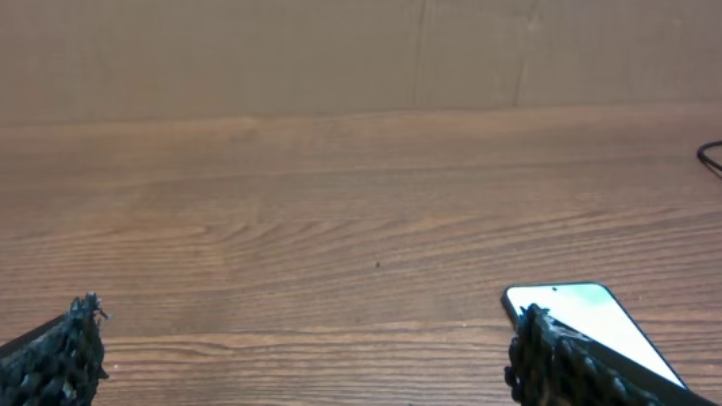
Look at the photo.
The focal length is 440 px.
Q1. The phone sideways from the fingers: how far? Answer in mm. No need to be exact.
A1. right 187

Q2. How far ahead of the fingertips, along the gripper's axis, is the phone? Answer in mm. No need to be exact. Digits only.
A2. 160

